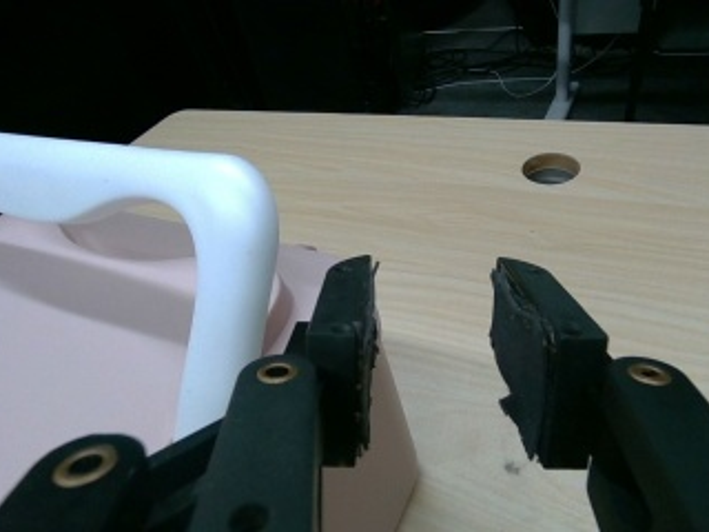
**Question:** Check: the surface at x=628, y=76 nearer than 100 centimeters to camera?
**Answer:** no

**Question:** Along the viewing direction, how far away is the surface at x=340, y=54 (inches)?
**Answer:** Roughly 64.0 inches.

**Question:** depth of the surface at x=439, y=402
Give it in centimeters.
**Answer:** Approximately 28.2 centimeters.

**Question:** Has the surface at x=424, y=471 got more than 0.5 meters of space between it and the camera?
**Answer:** no

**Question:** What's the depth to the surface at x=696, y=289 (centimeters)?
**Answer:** Roughly 29.1 centimeters.

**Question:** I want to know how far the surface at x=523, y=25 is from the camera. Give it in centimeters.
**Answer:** About 192.0 centimeters from the camera.

